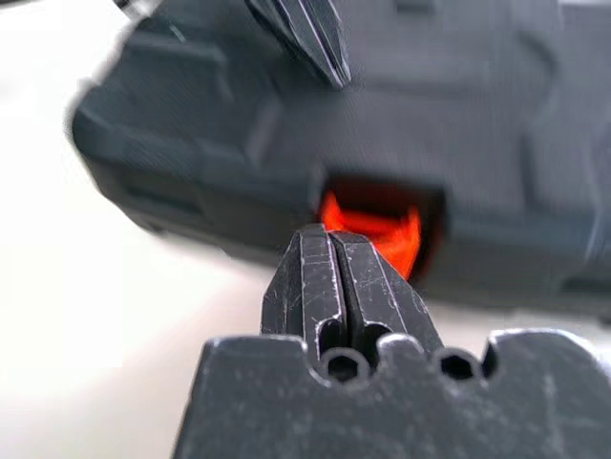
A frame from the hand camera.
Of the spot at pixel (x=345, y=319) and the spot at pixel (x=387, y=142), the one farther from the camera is the spot at pixel (x=387, y=142).
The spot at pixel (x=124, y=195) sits 6 inches from the camera.
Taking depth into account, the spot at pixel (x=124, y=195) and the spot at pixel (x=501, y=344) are 6 inches apart.
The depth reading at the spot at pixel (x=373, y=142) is 5 inches.
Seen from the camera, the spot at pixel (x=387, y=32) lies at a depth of 6 inches.
